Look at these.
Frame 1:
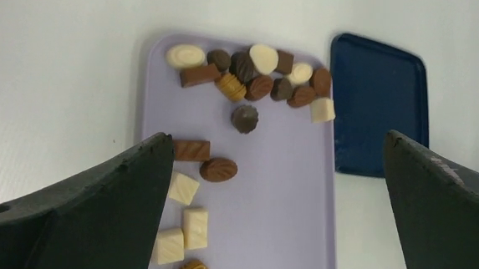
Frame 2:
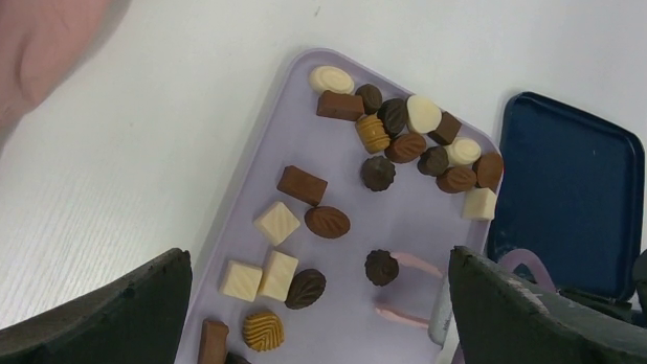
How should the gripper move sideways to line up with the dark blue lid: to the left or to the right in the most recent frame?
right
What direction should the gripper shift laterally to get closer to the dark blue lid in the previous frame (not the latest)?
right
